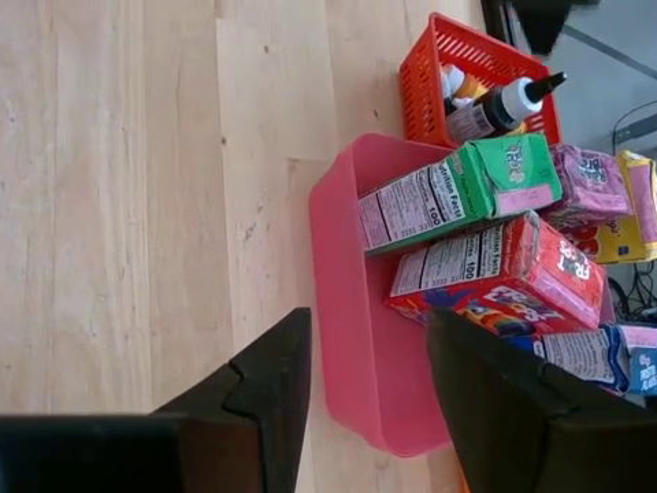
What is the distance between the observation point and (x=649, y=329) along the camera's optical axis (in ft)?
0.928

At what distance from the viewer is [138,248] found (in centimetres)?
24.9

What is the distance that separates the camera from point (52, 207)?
23.0 cm

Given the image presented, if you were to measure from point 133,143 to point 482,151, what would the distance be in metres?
0.196

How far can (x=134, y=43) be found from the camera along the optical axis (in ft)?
0.890

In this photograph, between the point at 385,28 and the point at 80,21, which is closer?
the point at 80,21

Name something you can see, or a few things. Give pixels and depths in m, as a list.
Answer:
- red box (501,280): 0.239 m
- green cardboard food box (460,192): 0.235 m
- pink plastic tray (359,315): 0.247 m

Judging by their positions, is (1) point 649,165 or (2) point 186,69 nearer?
(2) point 186,69

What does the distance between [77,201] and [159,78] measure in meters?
0.094

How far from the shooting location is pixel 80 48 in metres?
0.254

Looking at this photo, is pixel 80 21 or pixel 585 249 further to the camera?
pixel 585 249

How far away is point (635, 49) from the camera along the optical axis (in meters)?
2.684

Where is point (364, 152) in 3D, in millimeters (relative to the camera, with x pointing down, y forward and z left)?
(-58, 277, -22)

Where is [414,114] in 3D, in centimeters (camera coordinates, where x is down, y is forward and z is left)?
(-10.7, 36.2, -6.9)

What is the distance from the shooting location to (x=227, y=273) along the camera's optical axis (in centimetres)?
27.3

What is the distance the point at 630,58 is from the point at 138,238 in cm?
324.7

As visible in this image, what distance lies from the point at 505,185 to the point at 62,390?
0.819 ft

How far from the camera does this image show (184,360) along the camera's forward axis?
0.249 metres
